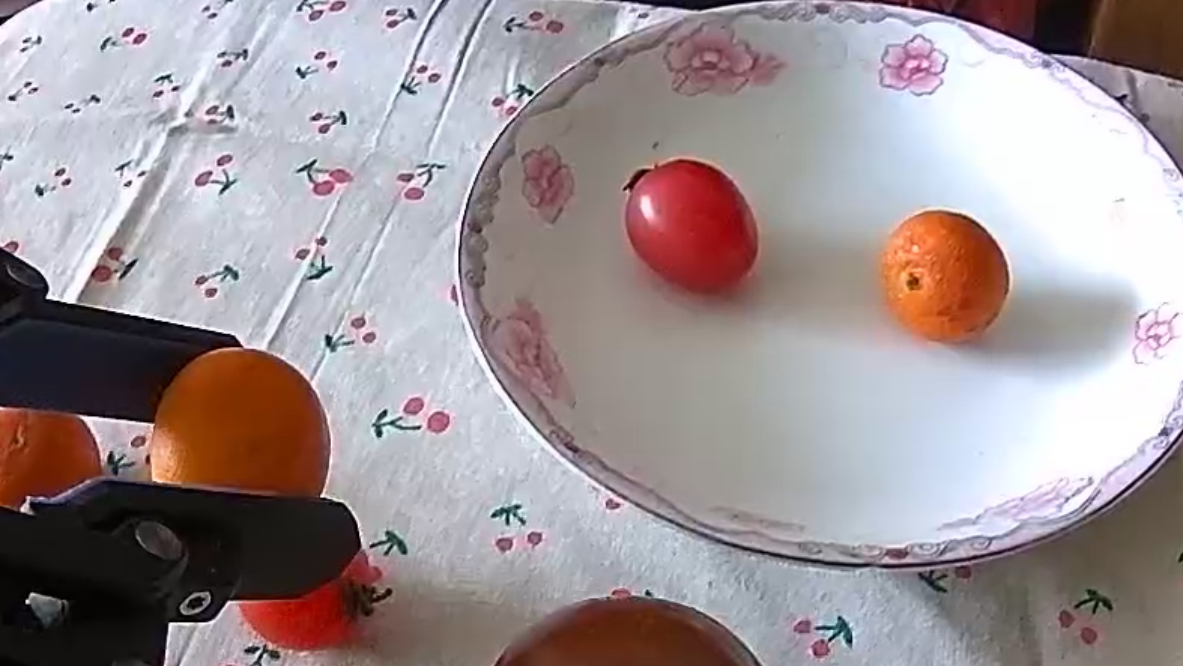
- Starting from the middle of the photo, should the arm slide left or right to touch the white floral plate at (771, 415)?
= right
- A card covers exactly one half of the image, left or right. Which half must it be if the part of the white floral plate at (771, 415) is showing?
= left
